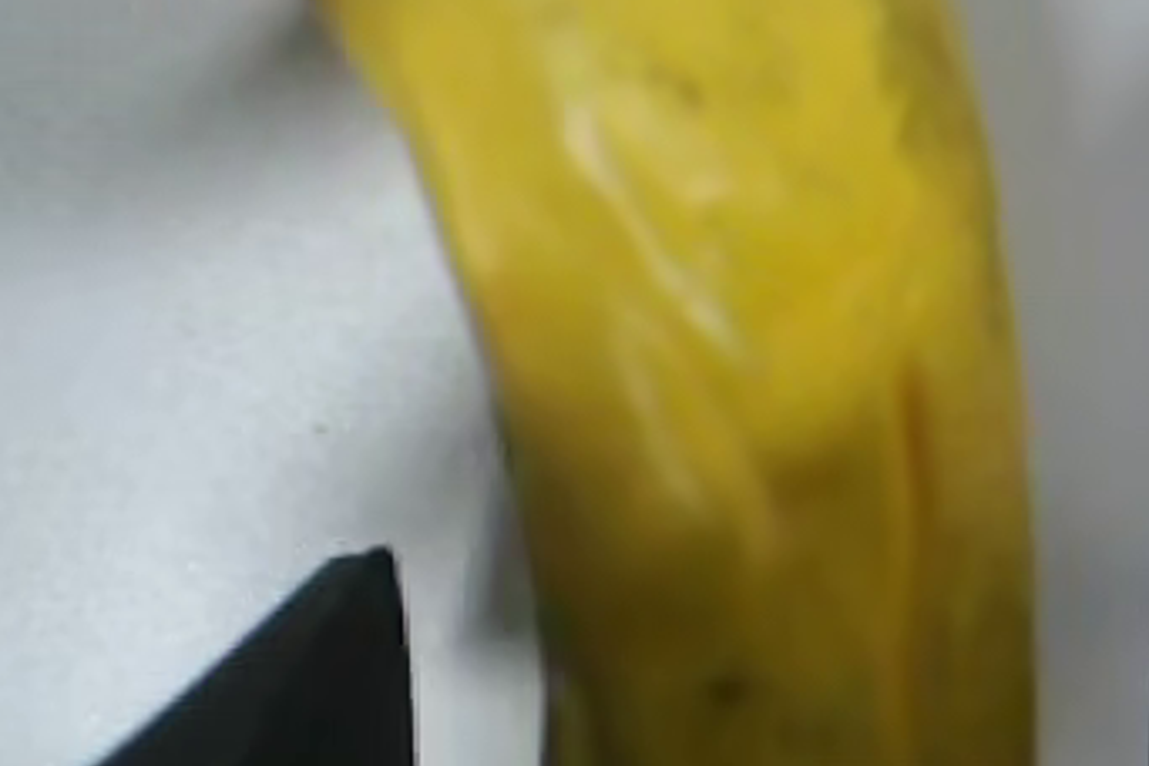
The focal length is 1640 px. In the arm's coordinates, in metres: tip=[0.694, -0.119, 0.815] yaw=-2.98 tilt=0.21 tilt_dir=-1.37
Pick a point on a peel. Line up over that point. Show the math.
Peel: pixel (720, 243)
Going straight down, the gripper lands at: (778, 661)
Error right in the picture ≈ -0.003 m
Error up in the picture ≈ 0.035 m
Picture right, in the arm's axes = (cos(yaw), sin(yaw)) = (cos(-2.98), sin(-2.98)) = (-0.987, -0.161)
Picture up, in the arm's axes = (-sin(yaw), cos(yaw)) = (0.161, -0.987)
Move = error right * picture right + error up * picture up = -0.003 * (-0.987, -0.161) + 0.035 * (0.161, -0.987) = (0.009, -0.034) m
Target = tip + move = (0.694, -0.119) + (0.009, -0.034) = (0.703, -0.153) m
Distance to move = sqrt(0.009^2 + (-0.034)^2) = 0.035 m
Lined up before moving (within 0.02 m)? 0.035 >= 0.02, so no
